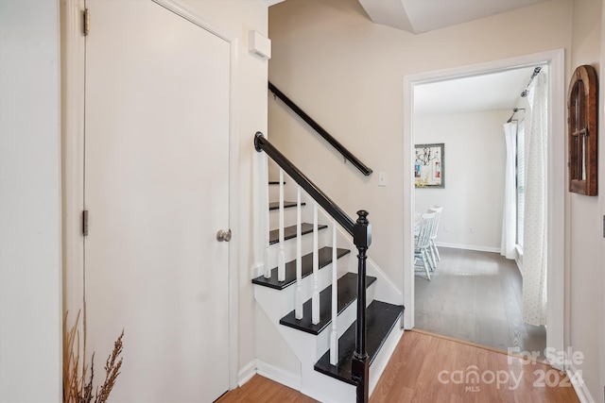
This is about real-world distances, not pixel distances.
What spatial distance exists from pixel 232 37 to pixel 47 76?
1.06m

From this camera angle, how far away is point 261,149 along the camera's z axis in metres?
1.87

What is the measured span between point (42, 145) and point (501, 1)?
252 cm

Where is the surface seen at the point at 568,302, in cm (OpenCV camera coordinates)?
(165, 63, 191)

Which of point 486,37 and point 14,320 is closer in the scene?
point 14,320

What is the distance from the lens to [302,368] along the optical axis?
174 centimetres

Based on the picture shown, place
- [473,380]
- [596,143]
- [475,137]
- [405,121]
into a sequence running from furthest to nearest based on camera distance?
1. [475,137]
2. [405,121]
3. [473,380]
4. [596,143]

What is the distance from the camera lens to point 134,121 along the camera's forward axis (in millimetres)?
1242

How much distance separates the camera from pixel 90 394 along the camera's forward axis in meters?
1.03

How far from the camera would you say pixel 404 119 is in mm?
2375

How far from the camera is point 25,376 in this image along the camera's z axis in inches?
32.1

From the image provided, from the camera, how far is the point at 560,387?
1792 millimetres

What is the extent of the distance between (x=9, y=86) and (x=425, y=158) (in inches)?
231

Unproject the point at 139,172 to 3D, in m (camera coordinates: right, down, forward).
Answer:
(-0.67, -0.12, 1.27)

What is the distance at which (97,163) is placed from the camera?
113 cm

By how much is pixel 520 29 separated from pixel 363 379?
92.7 inches

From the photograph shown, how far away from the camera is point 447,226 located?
5.59m

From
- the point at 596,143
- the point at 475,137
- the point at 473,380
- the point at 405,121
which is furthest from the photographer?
the point at 475,137

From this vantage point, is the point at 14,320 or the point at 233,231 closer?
the point at 14,320

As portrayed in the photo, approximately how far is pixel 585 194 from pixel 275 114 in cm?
237

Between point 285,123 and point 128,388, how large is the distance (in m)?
2.33

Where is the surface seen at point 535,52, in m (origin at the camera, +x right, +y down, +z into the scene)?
(1.50, -0.96, 1.98)

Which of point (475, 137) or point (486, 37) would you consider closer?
point (486, 37)
